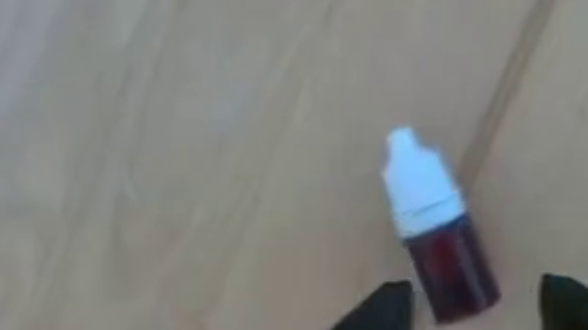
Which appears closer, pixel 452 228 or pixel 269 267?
pixel 452 228

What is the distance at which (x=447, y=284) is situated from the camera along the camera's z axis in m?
0.147

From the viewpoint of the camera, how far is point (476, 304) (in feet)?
0.484

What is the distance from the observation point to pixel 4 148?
0.183 meters

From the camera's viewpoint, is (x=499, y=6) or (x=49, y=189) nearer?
(x=499, y=6)

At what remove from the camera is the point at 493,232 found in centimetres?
15.7

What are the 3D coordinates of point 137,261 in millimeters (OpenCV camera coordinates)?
(-42, 27, 176)

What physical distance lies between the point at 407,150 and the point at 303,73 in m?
0.035

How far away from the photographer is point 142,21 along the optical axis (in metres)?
0.175

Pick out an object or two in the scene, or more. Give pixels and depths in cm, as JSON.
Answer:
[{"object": "small food coloring bottle", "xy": [437, 233], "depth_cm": 14.8}]

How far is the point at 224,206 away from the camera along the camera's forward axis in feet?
0.563

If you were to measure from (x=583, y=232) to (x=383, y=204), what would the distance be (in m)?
0.055

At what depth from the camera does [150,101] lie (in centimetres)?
17.5

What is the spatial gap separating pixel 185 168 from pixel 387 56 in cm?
6.3

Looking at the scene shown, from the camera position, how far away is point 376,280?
16.4 cm

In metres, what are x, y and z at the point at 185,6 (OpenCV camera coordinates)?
(-0.028, -0.042, 0.173)

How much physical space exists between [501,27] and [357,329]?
0.349ft
